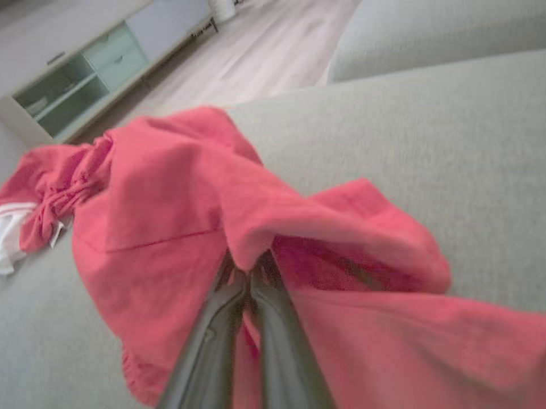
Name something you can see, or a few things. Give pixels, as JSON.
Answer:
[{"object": "garment", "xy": [177, 187]}]

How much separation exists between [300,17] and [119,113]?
1.511m

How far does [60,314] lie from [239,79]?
1.634 meters

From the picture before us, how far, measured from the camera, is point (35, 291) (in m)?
0.280

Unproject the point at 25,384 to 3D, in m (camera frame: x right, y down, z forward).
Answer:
(-0.217, 0.158, 0.207)

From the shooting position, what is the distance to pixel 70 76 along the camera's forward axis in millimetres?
1823

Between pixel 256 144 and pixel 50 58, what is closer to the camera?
pixel 256 144

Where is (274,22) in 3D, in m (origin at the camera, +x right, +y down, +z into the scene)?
(0.005, -1.400, 2.259)

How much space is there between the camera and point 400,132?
23.2cm

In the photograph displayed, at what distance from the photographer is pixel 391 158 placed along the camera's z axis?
0.214 metres

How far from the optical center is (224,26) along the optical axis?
2.934 m

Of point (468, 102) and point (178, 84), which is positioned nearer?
point (468, 102)

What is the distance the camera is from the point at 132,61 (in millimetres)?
2039

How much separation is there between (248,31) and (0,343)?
102.77 inches

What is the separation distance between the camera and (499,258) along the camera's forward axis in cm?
14.1

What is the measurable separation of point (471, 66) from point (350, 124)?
127 mm

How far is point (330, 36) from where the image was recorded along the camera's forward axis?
159.0 centimetres

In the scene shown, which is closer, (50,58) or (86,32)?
(50,58)
